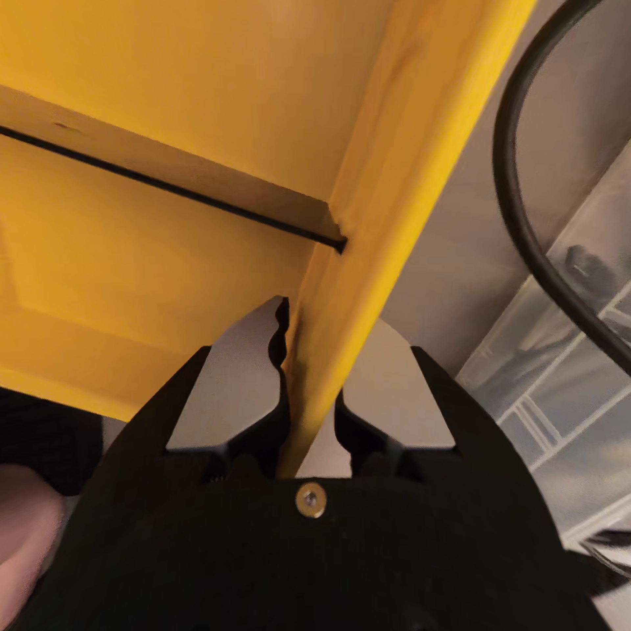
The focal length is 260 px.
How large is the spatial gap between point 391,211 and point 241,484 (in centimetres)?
6.1

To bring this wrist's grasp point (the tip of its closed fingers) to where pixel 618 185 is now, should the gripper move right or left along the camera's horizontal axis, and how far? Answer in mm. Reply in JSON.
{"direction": "right", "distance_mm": 140}

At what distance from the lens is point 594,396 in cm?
9.3

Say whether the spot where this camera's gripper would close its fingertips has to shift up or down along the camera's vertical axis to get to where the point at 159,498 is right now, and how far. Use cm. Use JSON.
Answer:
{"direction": "down", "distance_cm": 4.4}

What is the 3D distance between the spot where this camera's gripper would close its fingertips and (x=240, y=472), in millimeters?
98

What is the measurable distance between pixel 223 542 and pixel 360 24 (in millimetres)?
170

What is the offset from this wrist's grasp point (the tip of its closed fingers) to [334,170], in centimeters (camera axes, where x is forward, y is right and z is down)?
(-1.6, 1.0, -6.4)

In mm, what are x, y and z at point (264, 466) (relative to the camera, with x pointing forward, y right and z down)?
(92, -18, 52)

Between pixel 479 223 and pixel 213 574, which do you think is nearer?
pixel 213 574

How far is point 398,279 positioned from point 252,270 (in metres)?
0.087

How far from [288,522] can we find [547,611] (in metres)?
0.040

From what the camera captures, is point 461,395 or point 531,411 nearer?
point 461,395

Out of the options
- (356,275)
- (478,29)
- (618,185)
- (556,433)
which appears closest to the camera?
(478,29)

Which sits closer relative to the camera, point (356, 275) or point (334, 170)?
point (356, 275)

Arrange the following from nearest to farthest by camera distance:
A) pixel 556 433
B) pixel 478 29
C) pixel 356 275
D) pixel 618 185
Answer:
pixel 478 29 → pixel 356 275 → pixel 556 433 → pixel 618 185

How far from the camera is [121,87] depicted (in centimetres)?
12.3

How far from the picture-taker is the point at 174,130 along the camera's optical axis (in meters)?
0.129

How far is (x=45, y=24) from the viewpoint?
0.115m

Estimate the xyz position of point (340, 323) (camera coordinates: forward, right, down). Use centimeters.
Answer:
(6.5, 0.6, 0.2)

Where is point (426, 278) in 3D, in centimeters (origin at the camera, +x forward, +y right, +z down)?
(15.4, 6.4, -2.1)

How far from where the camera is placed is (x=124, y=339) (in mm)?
190

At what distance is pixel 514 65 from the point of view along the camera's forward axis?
108 mm

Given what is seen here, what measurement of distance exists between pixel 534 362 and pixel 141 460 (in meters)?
0.155

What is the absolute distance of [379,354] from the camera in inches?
3.60

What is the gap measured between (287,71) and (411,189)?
0.112 metres

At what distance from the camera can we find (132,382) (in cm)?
17.3

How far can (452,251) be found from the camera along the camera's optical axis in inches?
5.72
